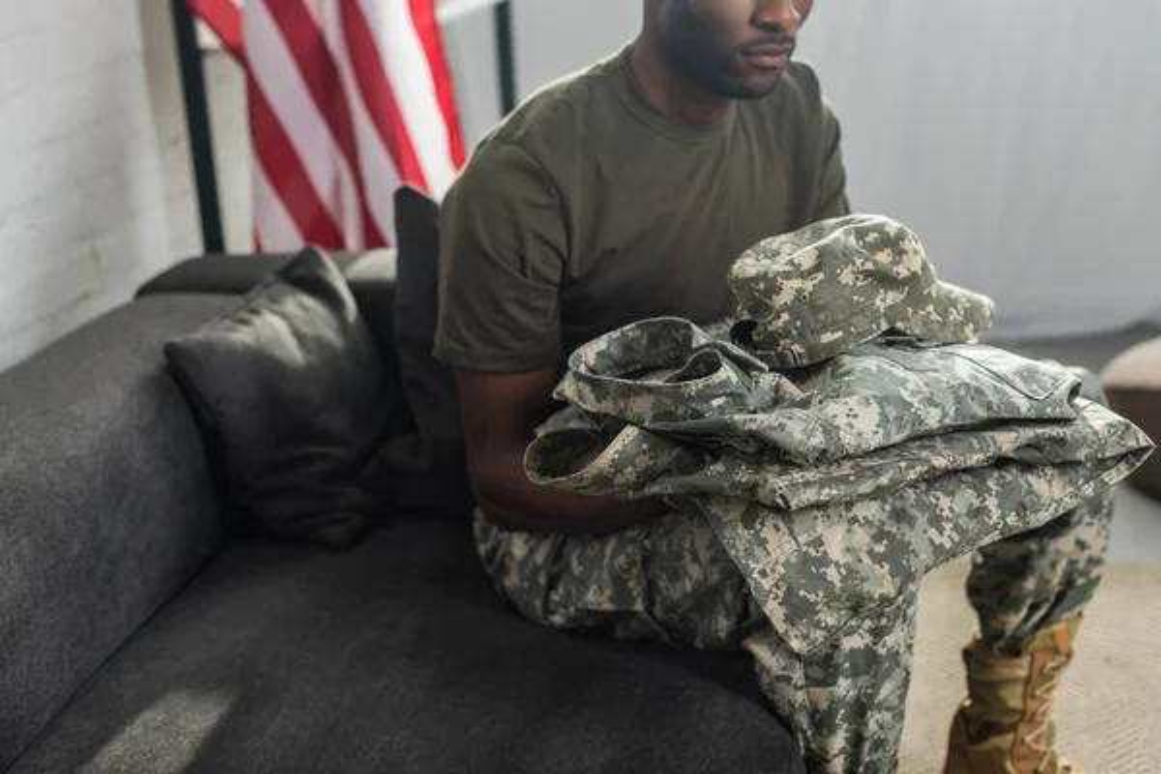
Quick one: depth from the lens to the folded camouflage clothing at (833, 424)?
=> About 176 centimeters
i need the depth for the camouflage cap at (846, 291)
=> About 189 centimeters
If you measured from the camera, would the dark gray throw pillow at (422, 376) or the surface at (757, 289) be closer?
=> The surface at (757, 289)
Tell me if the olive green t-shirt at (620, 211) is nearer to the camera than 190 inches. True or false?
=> True
